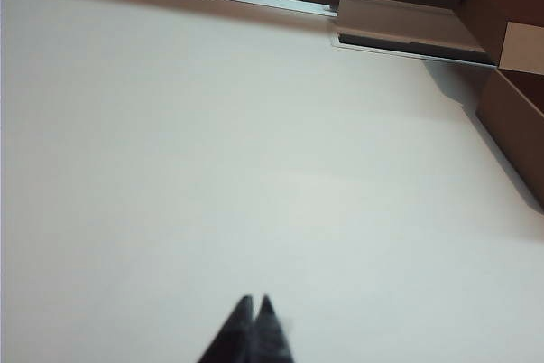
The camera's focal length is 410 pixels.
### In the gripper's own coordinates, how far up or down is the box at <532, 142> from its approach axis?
110 mm down

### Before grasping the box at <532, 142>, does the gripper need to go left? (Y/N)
N

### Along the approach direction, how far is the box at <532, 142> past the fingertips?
290 mm

